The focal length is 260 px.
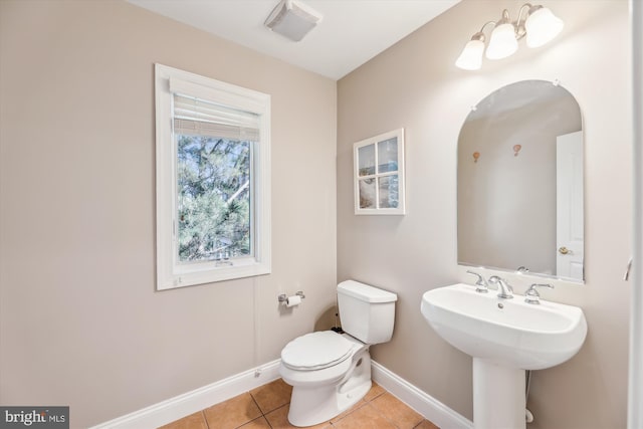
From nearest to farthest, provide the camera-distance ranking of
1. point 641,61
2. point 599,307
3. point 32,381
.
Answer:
point 641,61
point 599,307
point 32,381

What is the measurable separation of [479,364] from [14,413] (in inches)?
86.9

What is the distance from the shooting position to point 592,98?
1.07 m

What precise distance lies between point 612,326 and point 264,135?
6.83 feet

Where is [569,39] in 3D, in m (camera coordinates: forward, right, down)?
(1.12, 1.06, -0.75)

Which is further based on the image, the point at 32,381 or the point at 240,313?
the point at 240,313

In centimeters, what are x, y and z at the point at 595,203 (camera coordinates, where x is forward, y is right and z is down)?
(107, 111, -4)

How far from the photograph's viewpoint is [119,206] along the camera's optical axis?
1467 millimetres

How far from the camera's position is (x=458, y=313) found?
3.59ft

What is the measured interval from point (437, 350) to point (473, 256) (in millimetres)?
623

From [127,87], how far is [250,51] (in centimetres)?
86

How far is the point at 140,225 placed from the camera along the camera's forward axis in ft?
5.01

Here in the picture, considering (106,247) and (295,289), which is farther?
(295,289)

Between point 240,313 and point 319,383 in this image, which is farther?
point 240,313

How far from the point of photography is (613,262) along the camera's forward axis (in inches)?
40.4

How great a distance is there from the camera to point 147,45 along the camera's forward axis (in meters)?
1.54

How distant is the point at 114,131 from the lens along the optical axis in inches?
57.1

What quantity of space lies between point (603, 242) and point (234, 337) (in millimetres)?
2050

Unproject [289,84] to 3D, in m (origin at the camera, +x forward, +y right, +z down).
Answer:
(2.09, -0.25, -1.03)

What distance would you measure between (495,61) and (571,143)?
0.55 meters

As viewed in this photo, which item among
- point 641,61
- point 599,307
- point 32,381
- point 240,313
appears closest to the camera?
point 641,61

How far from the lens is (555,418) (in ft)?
3.84

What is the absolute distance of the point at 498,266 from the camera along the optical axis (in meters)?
1.36
